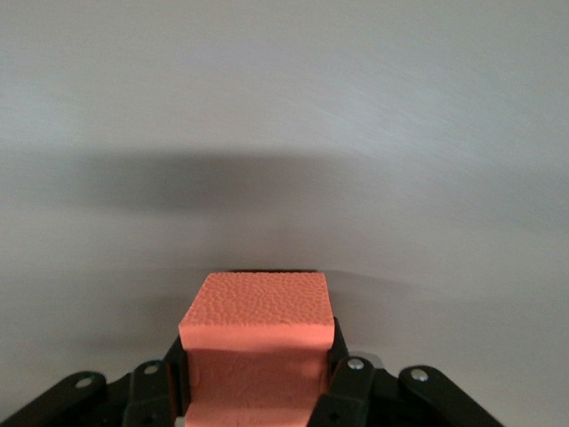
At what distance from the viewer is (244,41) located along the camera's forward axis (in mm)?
157

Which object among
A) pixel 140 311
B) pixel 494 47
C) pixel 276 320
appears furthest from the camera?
pixel 140 311

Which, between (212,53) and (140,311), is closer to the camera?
(212,53)

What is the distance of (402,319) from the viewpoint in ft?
0.57

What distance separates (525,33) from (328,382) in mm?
172

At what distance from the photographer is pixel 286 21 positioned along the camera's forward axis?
155 millimetres

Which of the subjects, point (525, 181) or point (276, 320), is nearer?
point (276, 320)

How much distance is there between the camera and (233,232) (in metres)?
0.17

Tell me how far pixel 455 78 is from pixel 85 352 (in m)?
0.23

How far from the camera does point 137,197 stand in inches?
6.71

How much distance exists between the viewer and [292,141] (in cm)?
16.3

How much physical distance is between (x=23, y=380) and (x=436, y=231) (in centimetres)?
23.4

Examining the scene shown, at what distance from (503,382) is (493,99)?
0.470 feet

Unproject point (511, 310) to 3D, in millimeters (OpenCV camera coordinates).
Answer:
(113, 48, 172)

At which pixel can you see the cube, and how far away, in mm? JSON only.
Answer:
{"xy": [258, 347], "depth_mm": 128}

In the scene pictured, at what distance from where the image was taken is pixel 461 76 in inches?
6.13

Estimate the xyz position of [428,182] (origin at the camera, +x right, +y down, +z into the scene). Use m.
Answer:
(0.068, -0.015, 0.164)

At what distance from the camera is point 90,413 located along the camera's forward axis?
0.327ft
